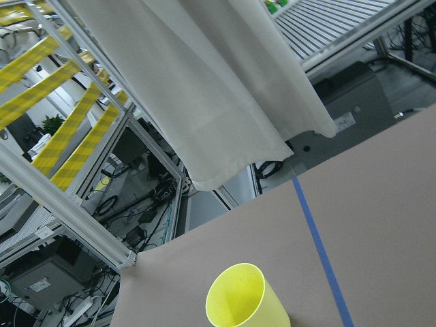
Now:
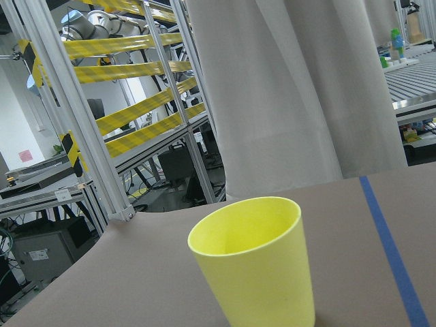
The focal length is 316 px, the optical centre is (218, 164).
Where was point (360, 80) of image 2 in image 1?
[269, 55]
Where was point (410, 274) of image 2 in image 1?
[334, 268]
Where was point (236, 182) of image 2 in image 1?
[196, 169]
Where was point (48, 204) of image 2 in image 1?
[33, 245]
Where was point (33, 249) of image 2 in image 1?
[33, 283]
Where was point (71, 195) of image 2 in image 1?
[52, 230]
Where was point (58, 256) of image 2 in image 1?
[59, 279]
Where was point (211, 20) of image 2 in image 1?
[119, 38]
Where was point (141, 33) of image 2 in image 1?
[39, 36]
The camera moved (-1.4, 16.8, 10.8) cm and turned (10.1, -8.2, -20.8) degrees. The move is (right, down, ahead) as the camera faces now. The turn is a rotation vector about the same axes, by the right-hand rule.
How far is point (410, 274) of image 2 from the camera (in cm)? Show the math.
Same point in image 1: (334, 268)
Lens distortion: small
With the camera's turn undone = (334, 268) rotated by (-10.1, 8.2, 20.8) degrees = (338, 392)
Shift in y = 392 − 274 = 118 px
Pixels from centre = 392 − 164 = 228 px
Depth = (focal length × move down − pixels from centre × move ahead) ÷ shift = (316 × 16.8 − 228 × 10.8) ÷ 118 = (5308.8 − 2462.4) ÷ 118 = 2846.4 ÷ 118 = 24.1 cm
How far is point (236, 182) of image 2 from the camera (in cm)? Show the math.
Same point in image 1: (196, 169)
Lens distortion: small
With the camera's turn undone = (196, 169) rotated by (-10.1, 8.2, 20.8) degrees = (230, 224)
Shift in y = 224 − 182 = 42 px
Pixels from centre = 224 − 164 = 60 px
Depth = (focal length × move down − pixels from centre × move ahead) ÷ shift = (316 × 16.8 − 60 × 10.8) ÷ 42 = (5308.8 − 648) ÷ 42 = 4660.8 ÷ 42 = 111.0 cm
